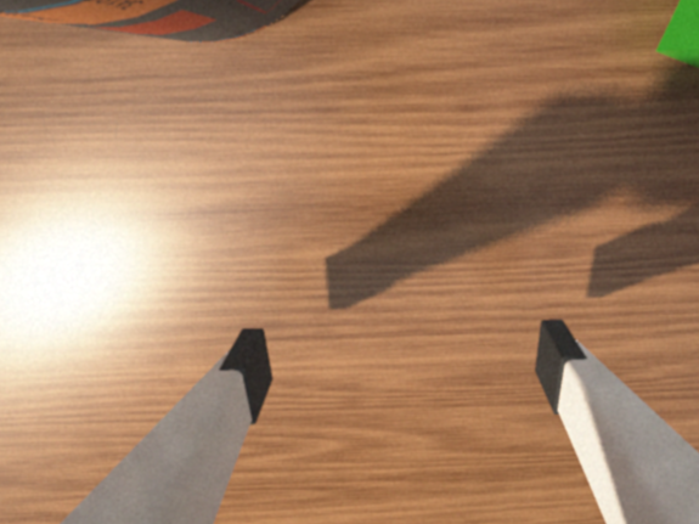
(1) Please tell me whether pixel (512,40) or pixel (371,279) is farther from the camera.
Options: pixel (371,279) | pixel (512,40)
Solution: pixel (371,279)
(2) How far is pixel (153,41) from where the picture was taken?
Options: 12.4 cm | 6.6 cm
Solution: 12.4 cm
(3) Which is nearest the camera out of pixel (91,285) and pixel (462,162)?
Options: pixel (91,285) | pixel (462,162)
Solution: pixel (462,162)
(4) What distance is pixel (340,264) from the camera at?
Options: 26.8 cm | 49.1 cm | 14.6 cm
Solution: 14.6 cm
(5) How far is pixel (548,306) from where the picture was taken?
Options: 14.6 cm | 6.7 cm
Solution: 14.6 cm
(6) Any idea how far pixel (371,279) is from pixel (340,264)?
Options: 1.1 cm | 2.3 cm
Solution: 1.1 cm
